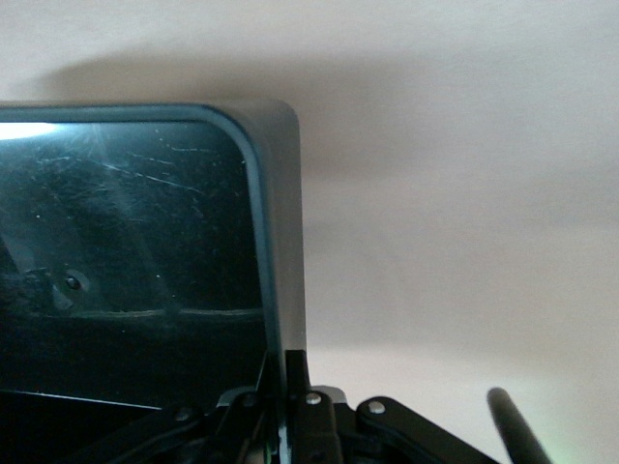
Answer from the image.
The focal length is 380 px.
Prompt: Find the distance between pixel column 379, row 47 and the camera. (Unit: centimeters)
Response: About 23.3 cm

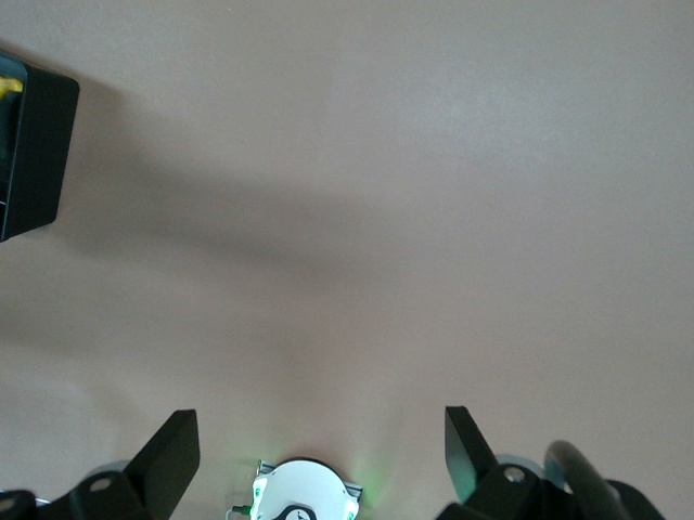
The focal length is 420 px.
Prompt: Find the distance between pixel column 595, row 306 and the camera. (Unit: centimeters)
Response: About 59.4 cm

